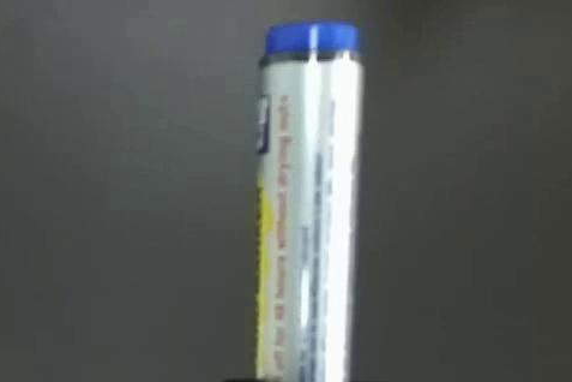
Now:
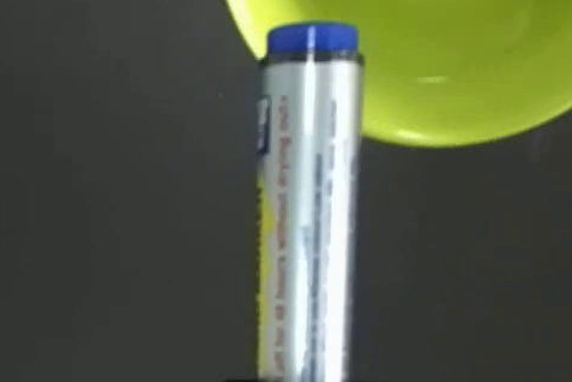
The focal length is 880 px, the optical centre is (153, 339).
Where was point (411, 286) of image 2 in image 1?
[459, 118]
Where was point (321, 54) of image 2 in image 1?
moved
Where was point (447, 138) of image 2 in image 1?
out of view
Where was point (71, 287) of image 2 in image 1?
[79, 139]
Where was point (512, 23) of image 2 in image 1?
out of view
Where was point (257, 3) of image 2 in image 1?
out of view
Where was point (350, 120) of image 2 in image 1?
moved
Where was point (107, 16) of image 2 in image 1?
out of view
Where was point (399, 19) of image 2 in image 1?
out of view
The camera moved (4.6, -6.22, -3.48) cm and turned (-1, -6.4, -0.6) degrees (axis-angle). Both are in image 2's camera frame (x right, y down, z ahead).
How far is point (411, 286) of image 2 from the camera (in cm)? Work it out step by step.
In image 1: (459, 118)
Lens distortion: small
Corrected for the turn = (459, 118) rotated by (1, 6.4, 0.6) degrees = (578, 95)
Parallax in y = 95 - 286 = -191 px
Pixels from centre = 95 - 339 = -244 px
Depth = (focal length * move down - pixels from centre * move ahead) / parallax = (880 * (-6.22) - (-244) * (-3.48)) / (-191) = (-5473.6 - 849.12) / (-191) = -6322.72 / (-191) = 33.1 cm
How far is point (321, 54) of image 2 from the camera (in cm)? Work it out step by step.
In image 1: it moved, so can't triangulate
Depth by eye ~ 14.1 cm
